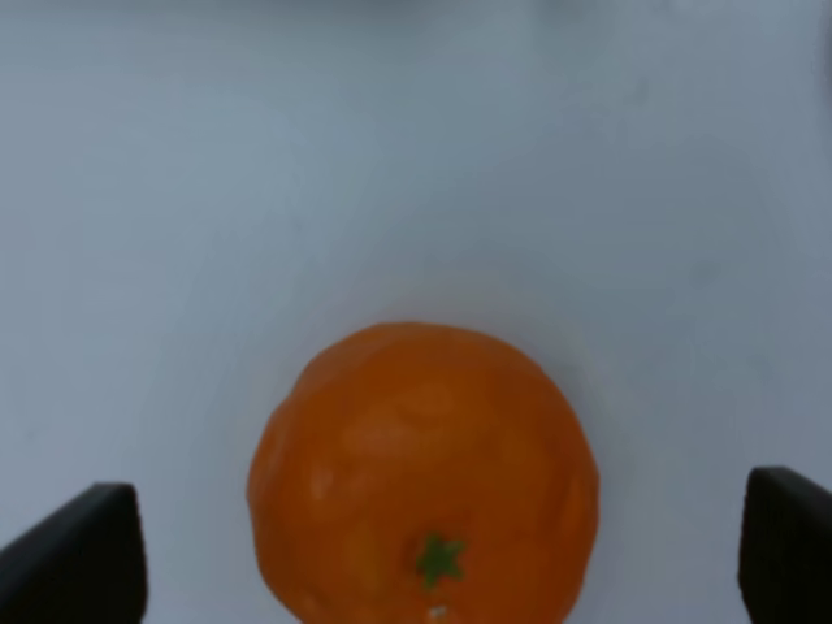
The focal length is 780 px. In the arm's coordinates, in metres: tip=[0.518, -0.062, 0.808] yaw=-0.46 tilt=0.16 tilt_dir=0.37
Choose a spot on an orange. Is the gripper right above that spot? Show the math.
Orange: pixel (423, 467)
Where the gripper would land: (430, 471)
Offset right in the picture: about -0.001 m
Offset up in the picture: about 0.000 m
Picture right, in the arm's axes = (cos(yaw), sin(yaw)) = (cos(-0.46), sin(-0.46)) = (0.896, -0.444)
Picture up, in the arm's axes = (-sin(yaw), cos(yaw)) = (0.444, 0.896)
Move = offset right * picture right + offset up * picture up = -0.001 * (0.896, -0.444) + 0.000 * (0.444, 0.896) = (-0.001, 0.000) m
New position = tip + move = (0.518, -0.062) + (-0.001, 0.000) = (0.517, -0.062) m
Length of the move = sqrt((-0.001)^2 + 0.000^2) = 0.001 m
Lined up (within 0.02 m)? 0.001 < 0.02, so yes
